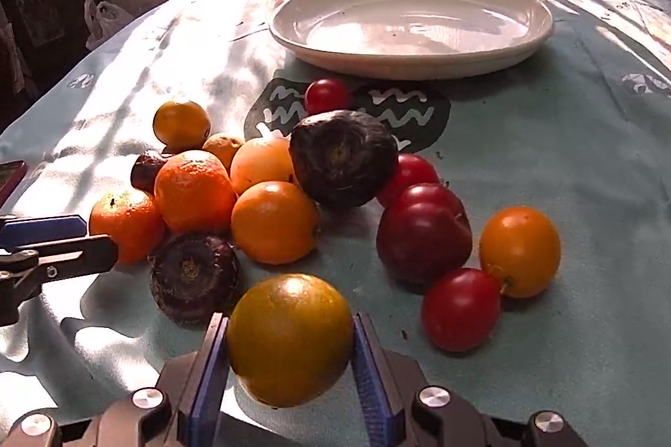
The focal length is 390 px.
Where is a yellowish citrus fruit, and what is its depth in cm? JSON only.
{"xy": [289, 328], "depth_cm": 10.0}
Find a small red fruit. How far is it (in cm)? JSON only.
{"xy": [462, 302], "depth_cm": 12.6}
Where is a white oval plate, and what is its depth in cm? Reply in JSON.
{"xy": [385, 23], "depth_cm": 33.9}
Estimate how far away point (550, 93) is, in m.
0.23
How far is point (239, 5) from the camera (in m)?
0.48
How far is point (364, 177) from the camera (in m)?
0.16
